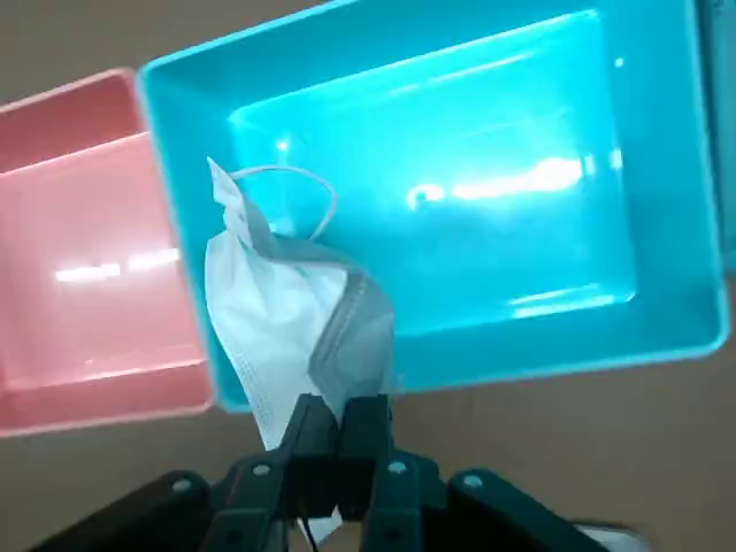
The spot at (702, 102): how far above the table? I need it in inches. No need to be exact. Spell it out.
Four inches.
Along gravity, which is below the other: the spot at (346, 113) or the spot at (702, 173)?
The spot at (346, 113).
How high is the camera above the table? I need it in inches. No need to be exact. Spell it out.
Fifteen inches.
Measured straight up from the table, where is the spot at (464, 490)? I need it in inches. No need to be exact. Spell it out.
Eleven inches.
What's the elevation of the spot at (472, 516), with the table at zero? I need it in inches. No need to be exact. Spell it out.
Eleven inches.
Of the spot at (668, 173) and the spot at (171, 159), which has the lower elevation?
The spot at (668, 173).
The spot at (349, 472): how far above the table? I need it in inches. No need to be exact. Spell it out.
Eleven inches.
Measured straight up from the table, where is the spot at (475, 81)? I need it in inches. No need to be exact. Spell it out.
Zero inches.
